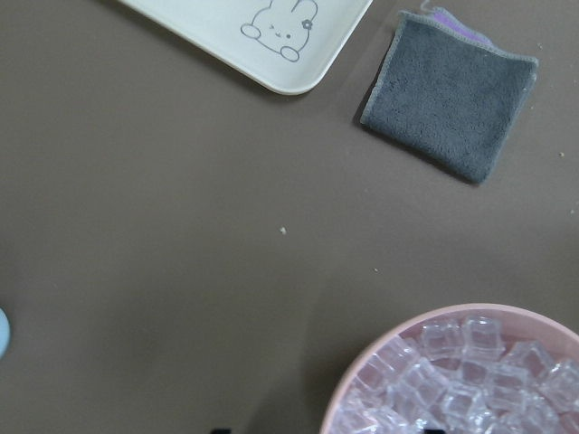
- What's the z-distance of the surface at (160, 209) from the camera? Roughly is fine.
- 35 cm.
- Depth to the surface at (96, 297), please. Roughly is fine.
- 34 cm.
- Guess how far the surface at (126, 274) is from the lens. Roughly is fine.
- 34 cm.
- What's the z-distance of the surface at (161, 413) from the camera? Roughly is fine.
- 32 cm.
- How far from the surface at (126, 274) is the surface at (96, 297)? Roughly is fine.
- 3 cm.
- How far away from the viewer does the surface at (399, 173) sit? Roughly is fine.
- 36 cm.
- Tell me the distance from the camera to the surface at (46, 146). Roughly is fine.
- 35 cm.
